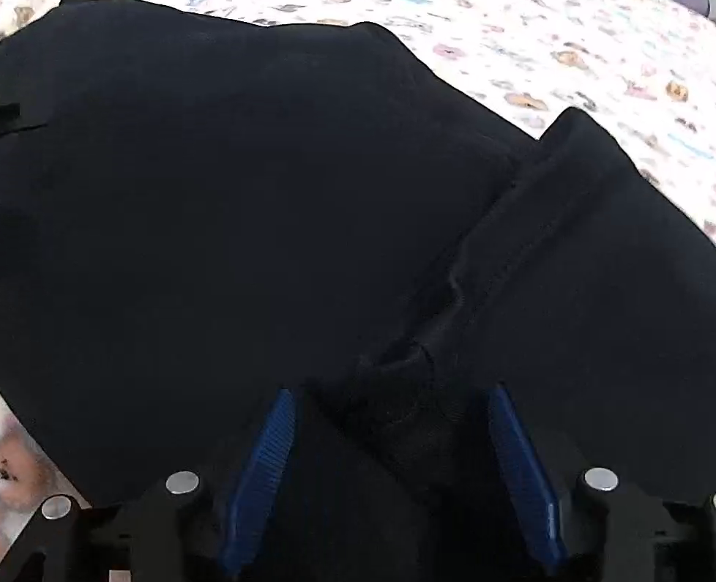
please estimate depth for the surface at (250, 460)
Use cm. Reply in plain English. The distance from the camera to the surface at (250, 460) is 8.0 cm.
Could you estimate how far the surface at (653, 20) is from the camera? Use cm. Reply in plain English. Measured from the camera, the surface at (653, 20) is 65.5 cm away.
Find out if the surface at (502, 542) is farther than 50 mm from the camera Yes.
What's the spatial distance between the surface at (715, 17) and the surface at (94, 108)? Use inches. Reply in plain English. The vector from the surface at (715, 17) to the surface at (94, 108) has a length of 84.2 in.
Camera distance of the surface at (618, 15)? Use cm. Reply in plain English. Looking through the camera, the surface at (618, 15) is about 61.3 cm away.
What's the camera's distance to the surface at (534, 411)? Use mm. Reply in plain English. The estimated depth of the surface at (534, 411) from the camera is 111 mm.
